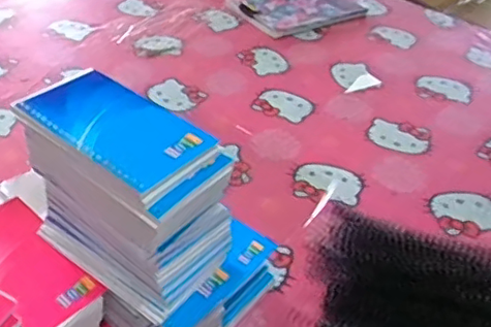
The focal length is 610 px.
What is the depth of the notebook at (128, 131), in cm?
43.8
